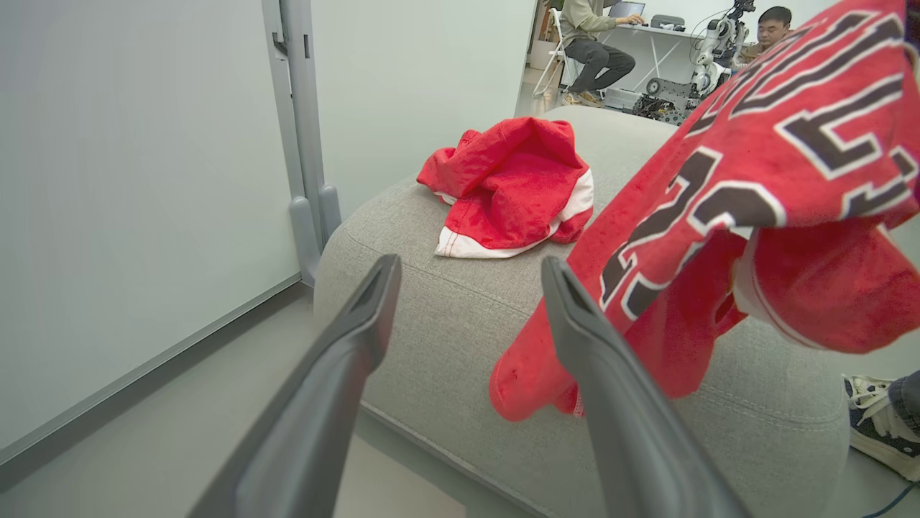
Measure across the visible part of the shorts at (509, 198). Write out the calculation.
Actual size ≈ 12.3 cm
Endpoints: (492, 127), (522, 251)
Apparent size = sqrt((522 - 492)^2 + (251 - 127)^2) = 128 px
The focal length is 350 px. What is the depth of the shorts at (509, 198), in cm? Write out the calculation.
Depth = focal length * actual size / apparent size = 350 * 12.3 / 128 = 33.6 cm
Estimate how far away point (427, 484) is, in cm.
47.8
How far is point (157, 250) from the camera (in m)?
0.46
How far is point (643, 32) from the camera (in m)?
3.06
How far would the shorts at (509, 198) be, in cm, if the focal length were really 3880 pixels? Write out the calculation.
Depth = focal length * actual size / apparent size = 3880 * 12.3 / 128 = 372.8 cm
